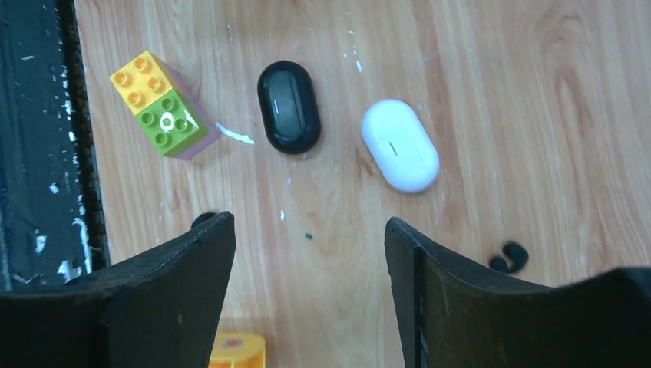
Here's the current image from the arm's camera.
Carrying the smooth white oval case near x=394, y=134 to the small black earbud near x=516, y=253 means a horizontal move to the right in the frame.
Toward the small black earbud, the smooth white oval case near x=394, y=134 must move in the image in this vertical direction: down.
